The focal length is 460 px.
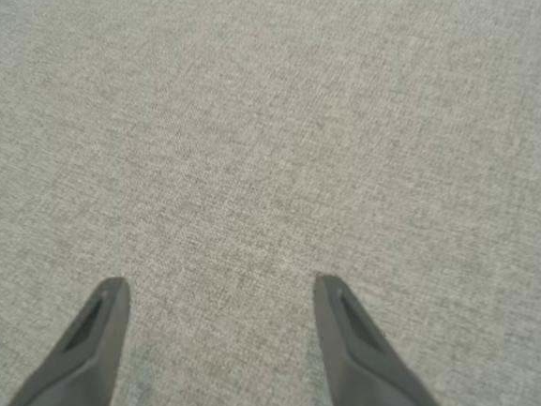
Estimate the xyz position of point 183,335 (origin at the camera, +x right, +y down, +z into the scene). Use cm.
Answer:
(-2.4, 3.6, 12.2)

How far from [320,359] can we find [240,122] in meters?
0.088

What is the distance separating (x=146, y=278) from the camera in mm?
132

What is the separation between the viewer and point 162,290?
5.12 inches

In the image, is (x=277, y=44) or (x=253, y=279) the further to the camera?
(x=277, y=44)

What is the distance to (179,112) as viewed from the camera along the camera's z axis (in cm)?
17.3

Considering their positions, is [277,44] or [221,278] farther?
[277,44]

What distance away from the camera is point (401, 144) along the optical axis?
15.9 cm

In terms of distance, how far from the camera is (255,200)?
0.148 m

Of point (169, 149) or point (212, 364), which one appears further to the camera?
point (169, 149)

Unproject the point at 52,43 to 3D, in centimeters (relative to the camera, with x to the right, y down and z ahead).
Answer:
(-9.8, -7.2, 20.4)

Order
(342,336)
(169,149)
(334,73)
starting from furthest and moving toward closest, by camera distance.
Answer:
(334,73) → (169,149) → (342,336)

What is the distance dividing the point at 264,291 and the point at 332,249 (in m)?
0.023

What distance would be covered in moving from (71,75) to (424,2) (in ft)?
0.491

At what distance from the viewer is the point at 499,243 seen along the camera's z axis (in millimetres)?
137

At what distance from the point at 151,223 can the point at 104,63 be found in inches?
3.45

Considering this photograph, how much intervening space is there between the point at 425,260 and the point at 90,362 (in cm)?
9.5

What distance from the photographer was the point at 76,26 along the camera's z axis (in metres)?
0.210

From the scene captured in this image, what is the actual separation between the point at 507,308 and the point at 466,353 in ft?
0.057

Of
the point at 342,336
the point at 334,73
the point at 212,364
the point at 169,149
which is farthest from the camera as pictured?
the point at 334,73

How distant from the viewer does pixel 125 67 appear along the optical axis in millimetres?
190

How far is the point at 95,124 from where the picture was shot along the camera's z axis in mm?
171

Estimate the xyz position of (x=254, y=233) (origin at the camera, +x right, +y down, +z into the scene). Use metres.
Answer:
(-0.005, 0.009, 0.140)
